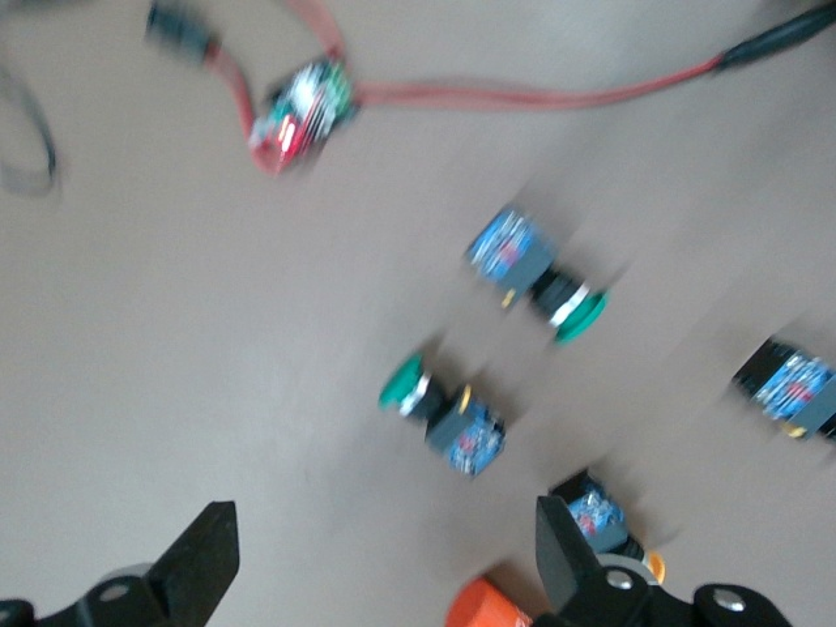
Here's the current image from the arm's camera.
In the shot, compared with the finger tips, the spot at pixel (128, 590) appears lower.
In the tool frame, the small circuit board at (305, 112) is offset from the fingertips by 5.6 cm left, 16.7 cm up and 13.4 cm forward.
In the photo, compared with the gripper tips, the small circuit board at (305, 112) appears higher.
